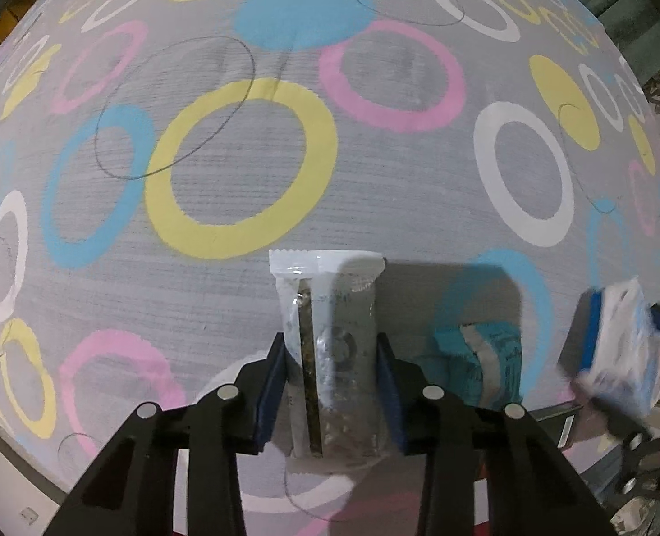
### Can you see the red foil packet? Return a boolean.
False

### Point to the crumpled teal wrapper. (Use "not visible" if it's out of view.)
(482, 365)

